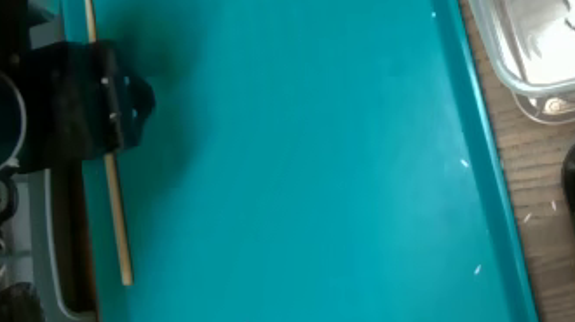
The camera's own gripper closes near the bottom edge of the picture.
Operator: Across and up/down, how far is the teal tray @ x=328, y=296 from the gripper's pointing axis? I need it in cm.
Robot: right: 0.8, down: 19.4
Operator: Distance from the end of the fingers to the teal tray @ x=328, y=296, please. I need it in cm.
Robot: 28.8
